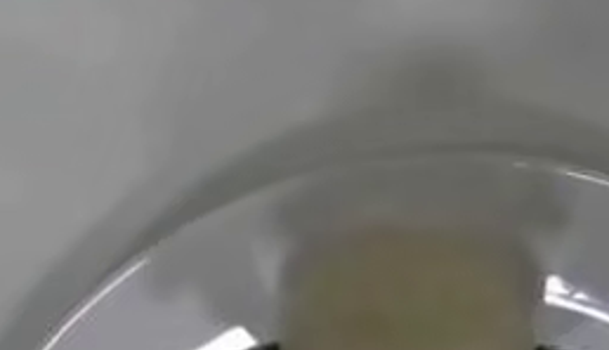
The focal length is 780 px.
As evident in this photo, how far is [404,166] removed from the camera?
0.229m

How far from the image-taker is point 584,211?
0.227 meters

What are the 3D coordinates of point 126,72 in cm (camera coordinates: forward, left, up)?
(26.9, 5.9, 3.4)

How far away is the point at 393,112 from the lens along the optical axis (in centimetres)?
26.0

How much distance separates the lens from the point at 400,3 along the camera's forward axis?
264 mm

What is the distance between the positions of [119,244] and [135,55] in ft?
0.208

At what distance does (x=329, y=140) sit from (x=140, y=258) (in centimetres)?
7.2

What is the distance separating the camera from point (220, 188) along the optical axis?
0.860 ft

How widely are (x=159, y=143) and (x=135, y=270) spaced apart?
0.164 feet

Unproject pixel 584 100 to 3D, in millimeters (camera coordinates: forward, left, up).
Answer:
(255, -94, 25)

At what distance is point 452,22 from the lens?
0.858ft

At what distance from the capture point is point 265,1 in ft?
0.877

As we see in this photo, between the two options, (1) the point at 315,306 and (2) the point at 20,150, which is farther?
(2) the point at 20,150

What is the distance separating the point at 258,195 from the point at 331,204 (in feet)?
0.071

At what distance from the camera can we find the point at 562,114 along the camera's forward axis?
10.06 inches

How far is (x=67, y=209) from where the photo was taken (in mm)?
265

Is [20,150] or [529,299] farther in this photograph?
[20,150]

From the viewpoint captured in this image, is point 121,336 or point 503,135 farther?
point 503,135

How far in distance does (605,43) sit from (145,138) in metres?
0.157

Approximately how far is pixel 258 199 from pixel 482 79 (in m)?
0.087

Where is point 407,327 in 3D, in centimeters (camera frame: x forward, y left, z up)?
(22.4, -3.0, -4.4)
